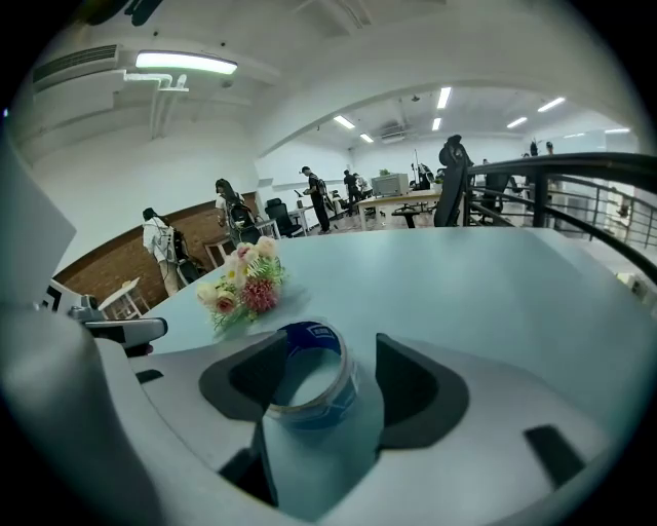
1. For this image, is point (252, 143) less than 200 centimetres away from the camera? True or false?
false
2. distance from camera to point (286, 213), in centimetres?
approximately 343.4 centimetres
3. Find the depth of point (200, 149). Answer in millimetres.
approximately 1956 millimetres
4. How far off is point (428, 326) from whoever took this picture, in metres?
approximately 0.150 metres
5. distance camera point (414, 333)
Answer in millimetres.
approximately 148 millimetres
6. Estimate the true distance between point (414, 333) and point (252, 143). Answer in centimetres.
approximately 403.7 centimetres
